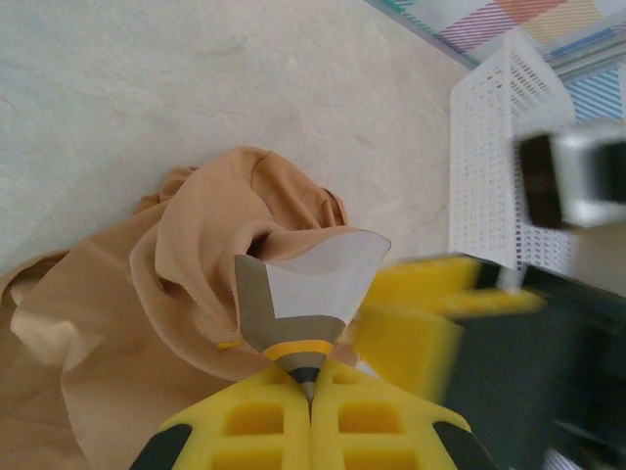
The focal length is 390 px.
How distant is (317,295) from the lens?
0.330 feet

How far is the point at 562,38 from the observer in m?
0.634

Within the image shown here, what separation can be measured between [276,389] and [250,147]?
0.901ft

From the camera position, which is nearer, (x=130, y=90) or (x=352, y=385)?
(x=352, y=385)

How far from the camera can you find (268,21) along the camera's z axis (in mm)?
374

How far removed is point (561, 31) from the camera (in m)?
0.615

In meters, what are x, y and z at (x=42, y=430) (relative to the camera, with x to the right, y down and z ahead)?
(-0.157, 0.115, 0.226)

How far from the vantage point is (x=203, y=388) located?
0.259 m

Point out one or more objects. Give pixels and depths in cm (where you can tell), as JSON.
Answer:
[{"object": "white basket", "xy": [489, 166], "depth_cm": 49.0}, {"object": "t-shirt", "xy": [196, 255]}]

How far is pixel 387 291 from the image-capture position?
0.186m

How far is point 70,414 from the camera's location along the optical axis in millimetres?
221

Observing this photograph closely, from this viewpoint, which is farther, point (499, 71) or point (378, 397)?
point (499, 71)

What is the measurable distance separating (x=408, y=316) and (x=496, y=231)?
0.395m

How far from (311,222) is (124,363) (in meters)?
0.183

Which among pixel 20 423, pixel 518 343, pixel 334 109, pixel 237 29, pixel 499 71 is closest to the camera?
pixel 518 343

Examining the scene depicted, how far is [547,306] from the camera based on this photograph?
0.119 m

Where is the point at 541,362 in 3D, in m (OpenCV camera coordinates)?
(0.070, 0.038, 0.114)

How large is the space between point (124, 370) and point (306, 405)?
21.4 cm
